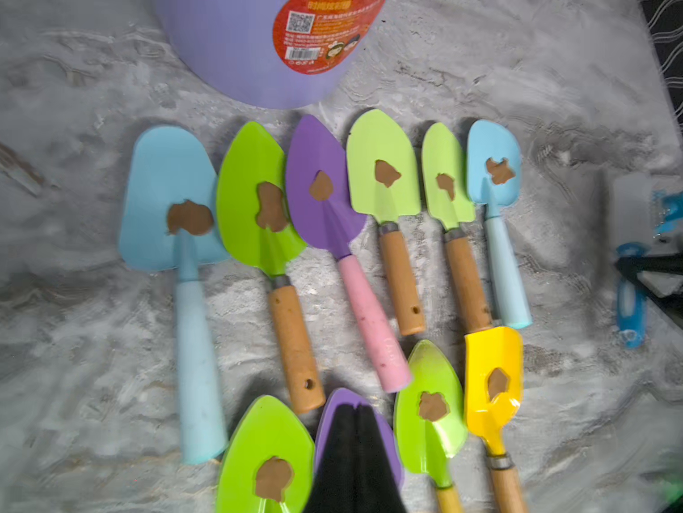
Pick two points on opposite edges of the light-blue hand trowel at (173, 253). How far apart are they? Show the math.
Physical span ≈ 20.1 cm
Edge pixels: (154, 127), (205, 461)
Span in the image = √((205 - 154)² + (461 - 127)²) = 338 px
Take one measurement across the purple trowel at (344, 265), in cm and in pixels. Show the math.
Physical span ≈ 20.5 cm
Edge pixels: (298, 125), (385, 390)
Span in the image = √((385 - 298)² + (390 - 125)²) = 279 px
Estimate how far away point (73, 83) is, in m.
0.209
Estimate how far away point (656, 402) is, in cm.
37.0
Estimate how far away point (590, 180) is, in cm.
39.4
